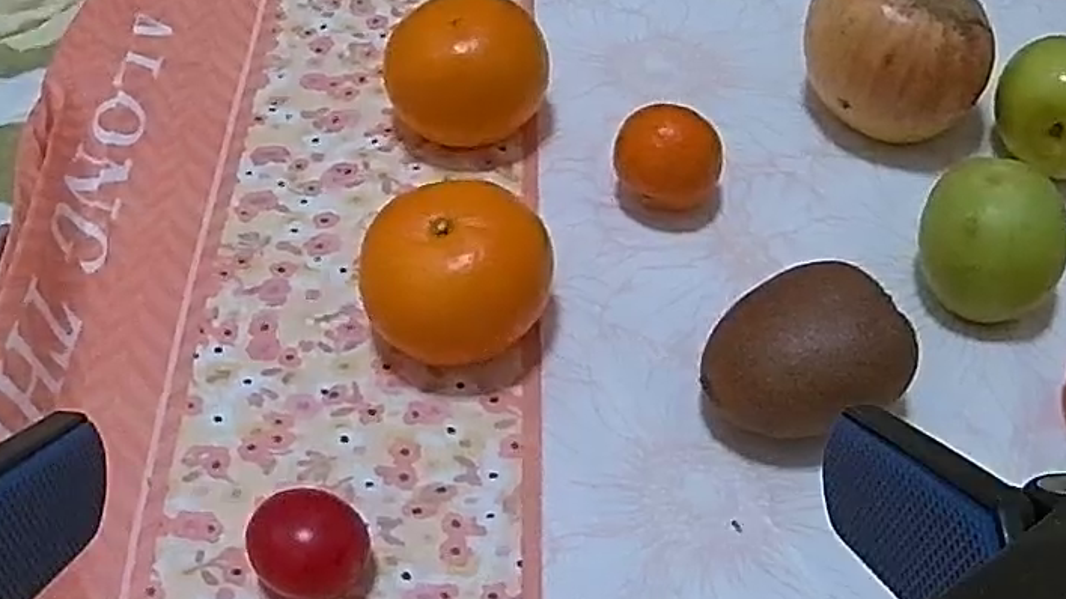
The red tomato near (310, 547), when compared with the small orange near (670, 152) in the photo, sits on the left.
Sliding the red tomato near (310, 547) over to the small orange near (670, 152) would move it in the image in this vertical direction: up.
For the kiwi to be centred across the width of the image, it must move to the left.
